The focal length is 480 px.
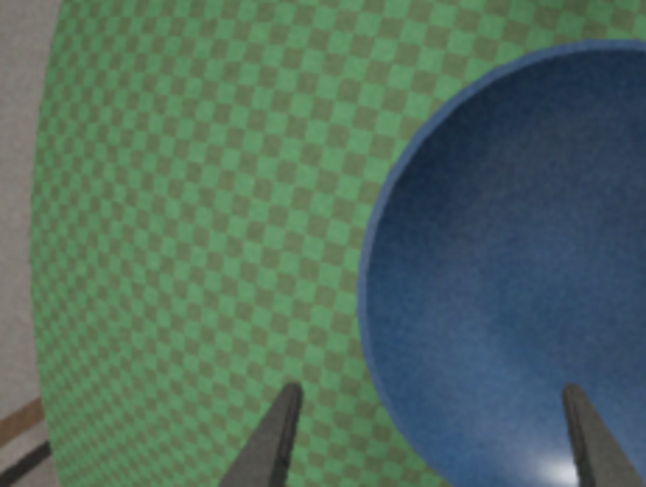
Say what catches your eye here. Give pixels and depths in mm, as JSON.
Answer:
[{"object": "bowl", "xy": [599, 275], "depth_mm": 149}]

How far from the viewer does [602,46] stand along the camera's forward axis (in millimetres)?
108

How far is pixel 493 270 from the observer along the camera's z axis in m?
0.163

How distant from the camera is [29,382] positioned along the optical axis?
0.619 m

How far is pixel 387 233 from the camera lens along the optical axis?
146mm

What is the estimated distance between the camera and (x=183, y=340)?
0.742 ft

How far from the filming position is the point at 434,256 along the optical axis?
160 mm
